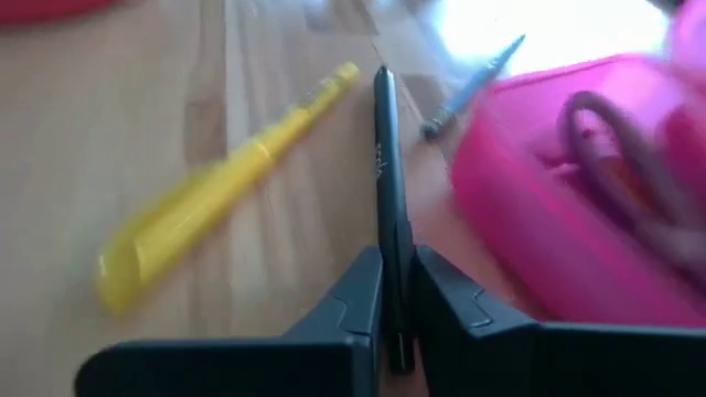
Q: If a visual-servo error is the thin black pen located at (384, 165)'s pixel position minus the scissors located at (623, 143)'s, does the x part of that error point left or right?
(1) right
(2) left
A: (2)
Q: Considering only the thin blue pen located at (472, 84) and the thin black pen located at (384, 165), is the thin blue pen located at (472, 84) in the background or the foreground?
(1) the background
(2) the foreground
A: (1)
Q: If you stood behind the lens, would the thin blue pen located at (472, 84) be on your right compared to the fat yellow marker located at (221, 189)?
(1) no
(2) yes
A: (2)
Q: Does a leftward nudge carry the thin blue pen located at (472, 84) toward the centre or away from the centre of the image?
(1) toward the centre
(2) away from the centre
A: (1)
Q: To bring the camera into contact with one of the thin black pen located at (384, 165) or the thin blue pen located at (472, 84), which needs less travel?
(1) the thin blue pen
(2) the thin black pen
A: (2)
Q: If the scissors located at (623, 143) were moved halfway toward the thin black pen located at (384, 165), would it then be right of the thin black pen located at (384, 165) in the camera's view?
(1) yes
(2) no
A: (1)
